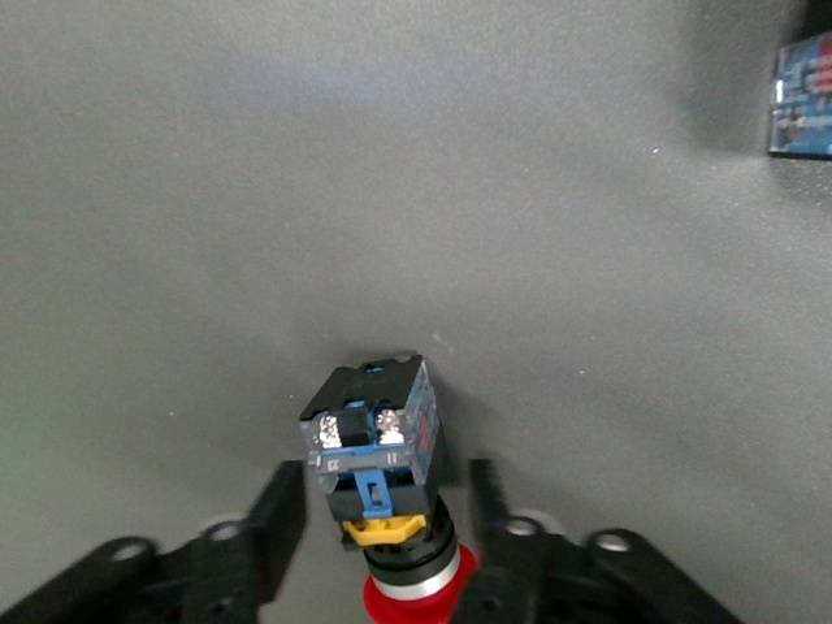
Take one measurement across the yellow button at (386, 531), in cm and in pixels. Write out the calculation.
True size ≈ 2.0 cm
Edge pixels: (350, 535), (423, 527)
Size in pixels = √((423 − 350)² + (535 − 527)²) = 73 px
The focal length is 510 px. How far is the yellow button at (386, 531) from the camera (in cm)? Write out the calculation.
Distance from the camera = focal length × true size ÷ size in pixels = 510 × 2.0 ÷ 73 = 14.0 cm
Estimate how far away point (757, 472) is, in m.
0.151
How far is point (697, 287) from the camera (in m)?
0.137
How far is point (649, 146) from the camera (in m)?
0.128
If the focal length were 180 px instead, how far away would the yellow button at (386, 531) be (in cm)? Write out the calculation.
Distance from the camera = focal length × true size ÷ size in pixels = 180 × 2.0 ÷ 73 = 4.9 cm
